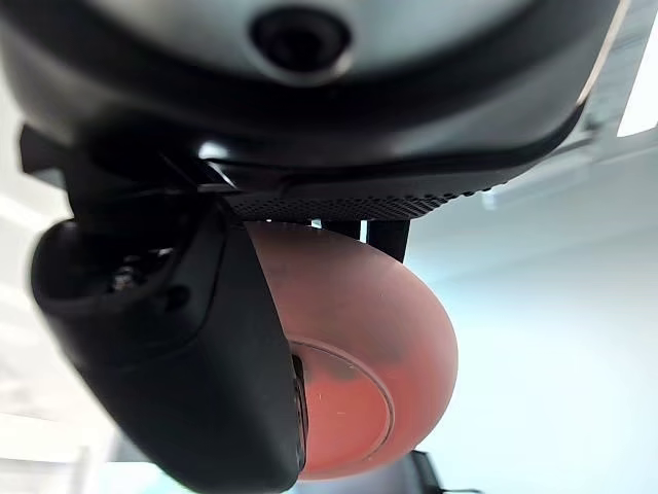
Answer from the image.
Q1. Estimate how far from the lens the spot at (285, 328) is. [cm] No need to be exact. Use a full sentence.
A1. The spot at (285, 328) lies at roughly 12 centimetres from the camera.

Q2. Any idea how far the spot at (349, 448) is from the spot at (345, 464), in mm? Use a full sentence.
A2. As the crow flies, the spot at (349, 448) to the spot at (345, 464) is 9 millimetres.

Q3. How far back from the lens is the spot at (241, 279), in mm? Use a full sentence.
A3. From where the picture was taken, the spot at (241, 279) is about 61 millimetres away.

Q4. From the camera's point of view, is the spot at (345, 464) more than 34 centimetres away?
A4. no

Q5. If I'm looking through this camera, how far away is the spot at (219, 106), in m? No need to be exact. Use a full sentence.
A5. The spot at (219, 106) is at a depth of 0.05 metres.

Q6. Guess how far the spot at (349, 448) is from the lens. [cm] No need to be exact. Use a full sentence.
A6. The spot at (349, 448) appears at a camera distance of 15 centimetres.

